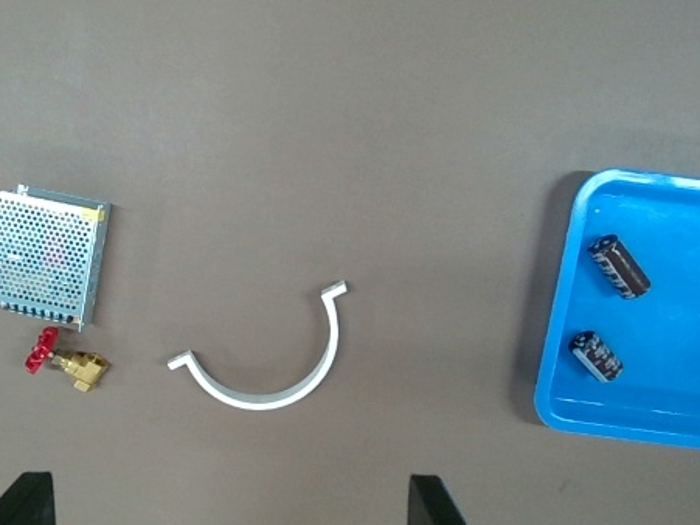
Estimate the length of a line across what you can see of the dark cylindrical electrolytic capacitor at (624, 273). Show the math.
True size ≈ 6.5 cm
Opposite edges: (599, 238), (639, 294)
Size in pixels = sqrt((639 - 599)^2 + (294 - 238)^2) = 69 px
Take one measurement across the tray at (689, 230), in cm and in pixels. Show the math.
True size ≈ 26.0 cm
Opposite edges: (645, 440), (678, 178)
Size in pixels = sqrt((678 - 645)^2 + (440 - 178)^2) = 264 px
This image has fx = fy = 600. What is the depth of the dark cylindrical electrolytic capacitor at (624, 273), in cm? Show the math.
Distance = focal length * true size / size in pixels = 600 * 6.5 / 69 = 56.5 cm
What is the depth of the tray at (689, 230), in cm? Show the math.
Distance = focal length * true size / size in pixels = 600 * 26.0 / 264 = 59.1 cm
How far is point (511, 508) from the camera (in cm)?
65.1
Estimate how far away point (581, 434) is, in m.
0.604
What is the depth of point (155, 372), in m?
0.642
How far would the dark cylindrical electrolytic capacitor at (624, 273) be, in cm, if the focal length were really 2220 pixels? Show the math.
Distance = focal length * true size / size in pixels = 2220 * 6.5 / 69 = 209.1 cm
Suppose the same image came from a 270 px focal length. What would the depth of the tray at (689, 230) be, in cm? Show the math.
Distance = focal length * true size / size in pixels = 270 * 26.0 / 264 = 26.6 cm
